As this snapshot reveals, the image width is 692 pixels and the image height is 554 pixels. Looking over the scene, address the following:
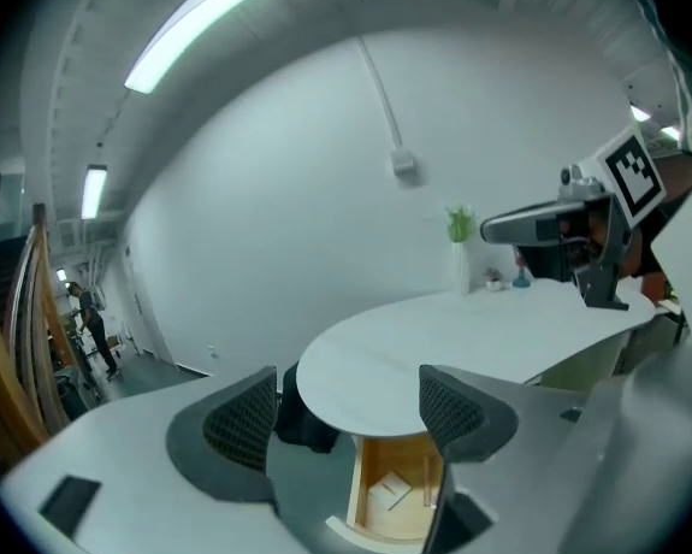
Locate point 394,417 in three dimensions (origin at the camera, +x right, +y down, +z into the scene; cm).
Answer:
(8.2, 24.0, 25.8)

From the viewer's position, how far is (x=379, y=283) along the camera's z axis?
834mm

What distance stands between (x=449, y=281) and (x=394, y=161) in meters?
0.564

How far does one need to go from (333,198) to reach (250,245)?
0.569 m

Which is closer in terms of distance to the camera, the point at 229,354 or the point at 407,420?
the point at 407,420

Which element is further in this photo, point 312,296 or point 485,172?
point 312,296

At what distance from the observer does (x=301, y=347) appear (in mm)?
1057

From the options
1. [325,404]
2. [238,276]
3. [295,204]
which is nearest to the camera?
[325,404]

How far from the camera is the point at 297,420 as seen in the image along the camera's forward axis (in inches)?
36.17

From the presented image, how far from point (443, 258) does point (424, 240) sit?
0.116 m

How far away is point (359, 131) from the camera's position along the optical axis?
27.53 inches

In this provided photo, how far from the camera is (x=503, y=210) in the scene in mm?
610

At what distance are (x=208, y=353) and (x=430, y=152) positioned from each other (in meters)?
2.251

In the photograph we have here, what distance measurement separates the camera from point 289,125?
772 mm

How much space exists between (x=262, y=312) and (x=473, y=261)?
118.7 cm

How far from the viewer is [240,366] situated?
1312mm

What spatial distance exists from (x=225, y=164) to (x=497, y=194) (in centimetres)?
149.2

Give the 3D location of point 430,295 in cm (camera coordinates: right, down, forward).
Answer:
(37.0, 8.2, 75.1)

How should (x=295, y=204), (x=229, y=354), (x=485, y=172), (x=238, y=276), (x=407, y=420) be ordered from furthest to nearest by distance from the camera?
(x=229, y=354), (x=238, y=276), (x=295, y=204), (x=485, y=172), (x=407, y=420)

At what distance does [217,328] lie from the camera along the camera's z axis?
1.286 metres

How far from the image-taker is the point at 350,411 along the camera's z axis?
29.2 centimetres

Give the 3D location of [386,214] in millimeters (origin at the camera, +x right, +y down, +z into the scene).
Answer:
(178, -271, 759)

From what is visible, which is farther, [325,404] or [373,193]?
[373,193]
